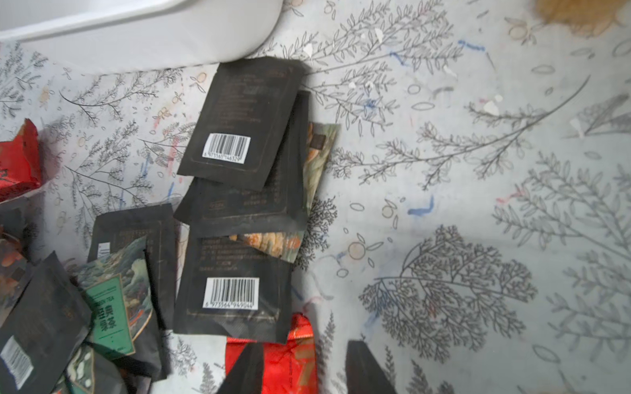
**Question:** Range to the point at column 499, row 112?
A. 3.2 centimeters B. 14.1 centimeters C. 6.7 centimeters D. 1.5 centimeters
**Answer:** B. 14.1 centimeters

**Question:** Range to the point at column 493, row 333?
A. 96.0 centimeters B. 12.2 centimeters C. 48.3 centimeters D. 24.3 centimeters
**Answer:** B. 12.2 centimeters

**Question:** Range to the point at column 419, row 23?
A. 16.4 centimeters B. 33.8 centimeters
**Answer:** A. 16.4 centimeters

**Question:** Range to the point at column 430, row 78?
A. 15.5 centimeters B. 26.5 centimeters C. 45.3 centimeters D. 77.5 centimeters
**Answer:** A. 15.5 centimeters

**Question:** Range to the point at column 246, row 93?
A. 33.9 centimeters B. 17.6 centimeters
**Answer:** B. 17.6 centimeters

